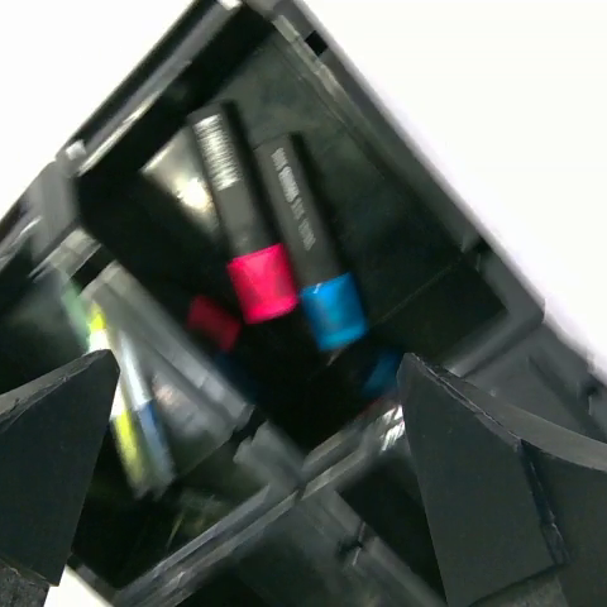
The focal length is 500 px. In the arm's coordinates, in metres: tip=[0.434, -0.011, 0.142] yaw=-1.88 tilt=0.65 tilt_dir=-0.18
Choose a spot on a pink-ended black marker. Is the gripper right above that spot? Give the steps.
Pink-ended black marker: at (258, 268)
Going straight down, the gripper lands at: (282, 292)
Error right in the image ≈ -0.011 m
Error up in the image ≈ 0.012 m
Image right, in the arm's axes = (cos(yaw), sin(yaw)) = (cos(-1.88), sin(-1.88)) = (-0.304, -0.953)
Image up, in the arm's axes = (-sin(yaw), cos(yaw)) = (0.953, -0.304)
Move = error right × image right + error up × image up = -0.011 × (-0.304, -0.953) + 0.012 × (0.953, -0.304) = (0.015, 0.007) m
New position = tip + move = (0.434, -0.011) + (0.015, 0.007) = (0.449, -0.004) m
Length of the move = √(0.015² + 0.007²) = 0.017 m
Lined up (within 0.02 m)? 0.017 < 0.02, so yes
